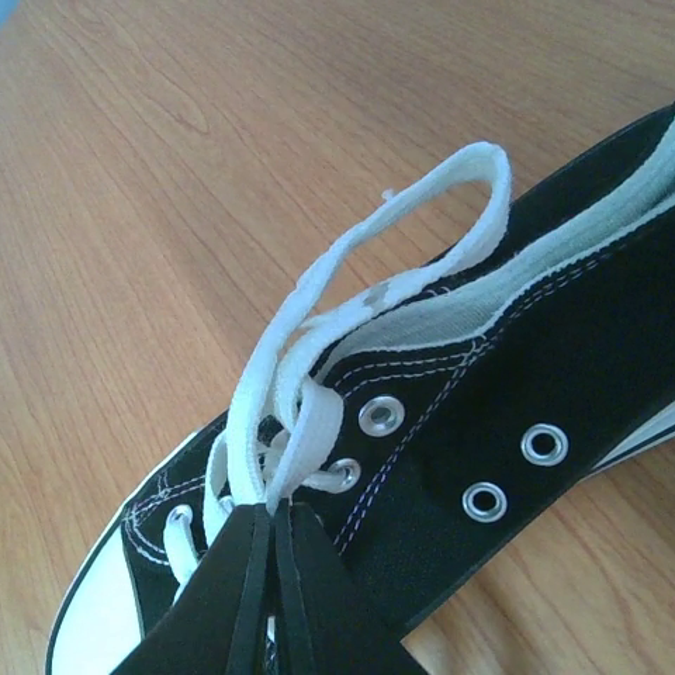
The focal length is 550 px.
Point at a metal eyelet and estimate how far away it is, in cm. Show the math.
Location: (381, 415)
Edges: (359, 416), (404, 416)
Span in the image = 404 - 359 = 45 px
Actual span ≈ 1.0 cm
Depth = focal length × actual span / span in the image = 550 × 1.0 / 45 = 12.2 cm
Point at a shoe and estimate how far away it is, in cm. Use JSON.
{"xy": [476, 355], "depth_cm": 11.9}
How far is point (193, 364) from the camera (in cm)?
22.7
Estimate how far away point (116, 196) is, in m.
0.29
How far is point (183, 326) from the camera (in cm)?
23.6
